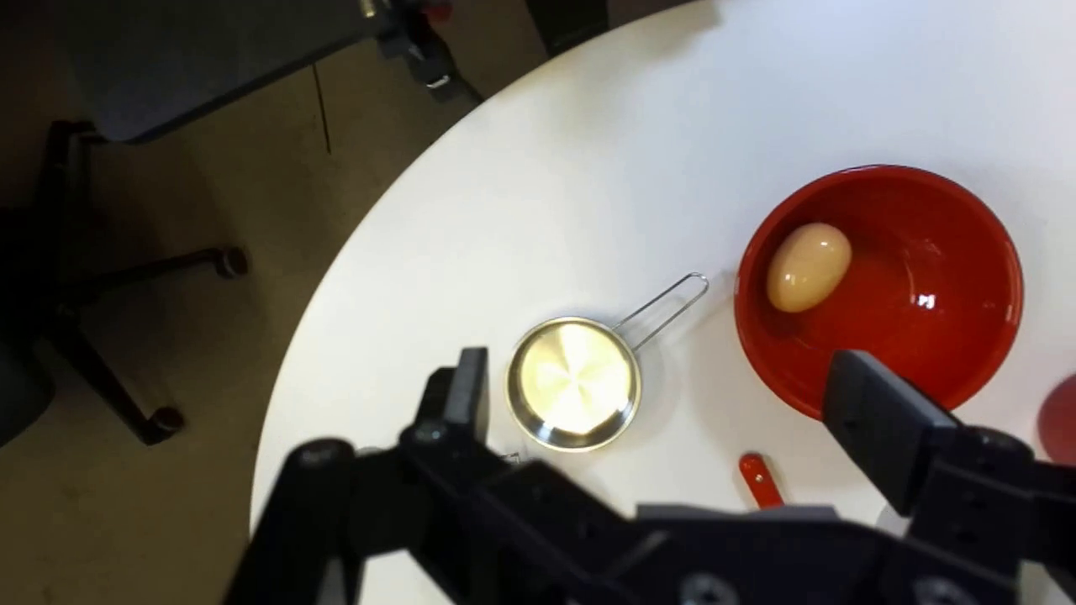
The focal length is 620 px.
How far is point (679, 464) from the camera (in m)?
0.474
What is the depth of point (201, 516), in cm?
146.5
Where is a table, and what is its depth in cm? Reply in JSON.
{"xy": [504, 228], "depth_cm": 47.9}
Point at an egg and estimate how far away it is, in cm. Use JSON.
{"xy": [809, 266], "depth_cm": 41.6}
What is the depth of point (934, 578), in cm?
7.4
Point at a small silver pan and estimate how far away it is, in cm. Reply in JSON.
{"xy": [576, 382], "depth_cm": 47.6}
